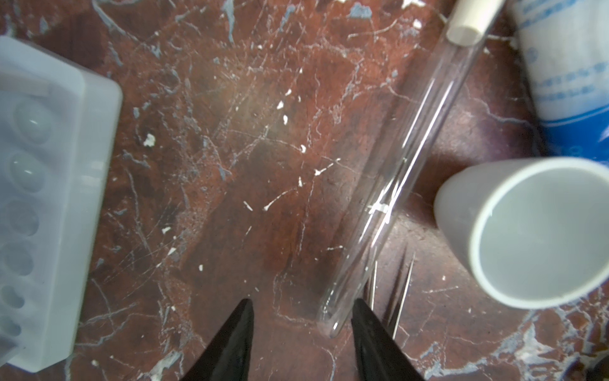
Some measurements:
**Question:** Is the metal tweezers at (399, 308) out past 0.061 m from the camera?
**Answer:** Yes

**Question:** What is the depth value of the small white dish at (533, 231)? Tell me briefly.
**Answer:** Somewhere near 0.08 m.

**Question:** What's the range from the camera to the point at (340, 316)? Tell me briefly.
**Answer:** Around 0.12 m.

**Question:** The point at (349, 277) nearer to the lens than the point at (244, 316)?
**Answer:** No

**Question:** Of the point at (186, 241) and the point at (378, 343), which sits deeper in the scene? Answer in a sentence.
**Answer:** That's the point at (186, 241).

